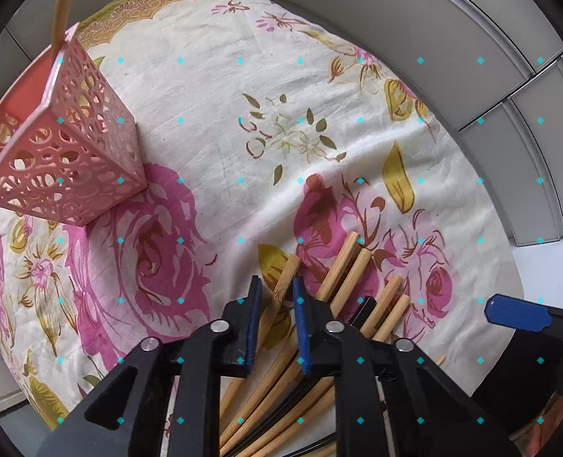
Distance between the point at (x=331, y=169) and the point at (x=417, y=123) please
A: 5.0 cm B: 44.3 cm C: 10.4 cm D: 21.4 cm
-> C
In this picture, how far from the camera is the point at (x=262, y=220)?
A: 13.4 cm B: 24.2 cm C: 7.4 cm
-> A
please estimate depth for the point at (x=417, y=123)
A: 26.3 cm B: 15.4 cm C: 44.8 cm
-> B
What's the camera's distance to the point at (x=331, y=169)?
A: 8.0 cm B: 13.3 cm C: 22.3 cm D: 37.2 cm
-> B
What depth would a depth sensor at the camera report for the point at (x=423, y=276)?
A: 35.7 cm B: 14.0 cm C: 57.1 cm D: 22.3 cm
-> B
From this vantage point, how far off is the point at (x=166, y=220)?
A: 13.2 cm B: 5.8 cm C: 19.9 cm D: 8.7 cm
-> A
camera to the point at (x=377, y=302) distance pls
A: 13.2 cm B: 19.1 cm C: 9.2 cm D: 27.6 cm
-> A
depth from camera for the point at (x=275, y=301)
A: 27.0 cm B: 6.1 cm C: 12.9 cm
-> C
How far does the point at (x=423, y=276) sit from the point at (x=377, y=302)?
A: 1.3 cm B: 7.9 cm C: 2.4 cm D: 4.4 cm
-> D
